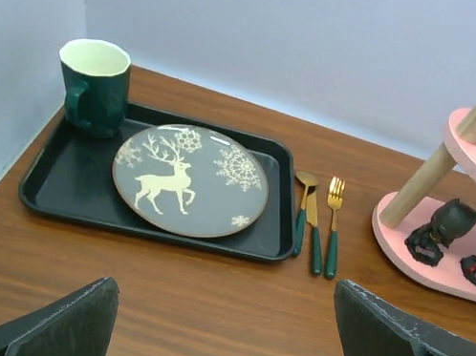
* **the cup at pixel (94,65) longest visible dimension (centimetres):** 13
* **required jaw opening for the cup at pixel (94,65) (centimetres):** 8
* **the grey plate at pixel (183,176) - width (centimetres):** 21
